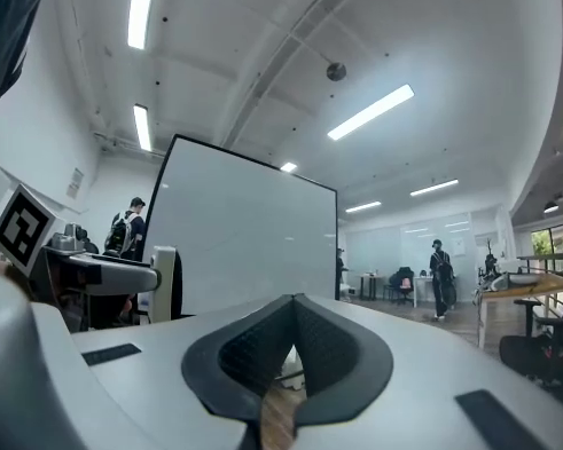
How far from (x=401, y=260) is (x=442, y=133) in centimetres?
362.0

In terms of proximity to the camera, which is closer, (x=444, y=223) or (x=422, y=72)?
(x=422, y=72)

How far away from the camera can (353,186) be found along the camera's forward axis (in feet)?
17.469

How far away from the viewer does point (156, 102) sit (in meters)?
2.424

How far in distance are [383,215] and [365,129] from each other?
128.17 inches

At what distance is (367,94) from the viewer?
212.2 cm

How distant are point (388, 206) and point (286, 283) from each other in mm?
5405

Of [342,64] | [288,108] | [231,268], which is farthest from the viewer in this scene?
[288,108]

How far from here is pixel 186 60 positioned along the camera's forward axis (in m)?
1.683

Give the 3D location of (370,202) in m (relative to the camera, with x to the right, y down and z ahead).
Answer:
(3.116, -0.763, 5.495)

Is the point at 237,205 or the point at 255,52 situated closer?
the point at 237,205

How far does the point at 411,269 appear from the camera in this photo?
4.142 meters

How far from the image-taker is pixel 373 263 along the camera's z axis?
503.4cm

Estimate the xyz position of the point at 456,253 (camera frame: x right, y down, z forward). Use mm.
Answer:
(4608, 915, 3274)

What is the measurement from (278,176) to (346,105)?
2455mm

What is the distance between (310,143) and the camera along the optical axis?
357.3 cm

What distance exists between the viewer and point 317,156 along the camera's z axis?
4.022 meters

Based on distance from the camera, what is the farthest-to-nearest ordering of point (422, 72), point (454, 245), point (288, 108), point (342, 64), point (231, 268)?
point (454, 245), point (288, 108), point (422, 72), point (342, 64), point (231, 268)

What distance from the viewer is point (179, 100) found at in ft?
7.995

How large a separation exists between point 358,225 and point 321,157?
2958 millimetres

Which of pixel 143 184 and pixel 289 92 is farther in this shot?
pixel 143 184

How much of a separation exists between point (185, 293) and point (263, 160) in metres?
4.188

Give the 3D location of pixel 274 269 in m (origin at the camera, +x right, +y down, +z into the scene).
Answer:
(-0.043, 0.270, 1.040)
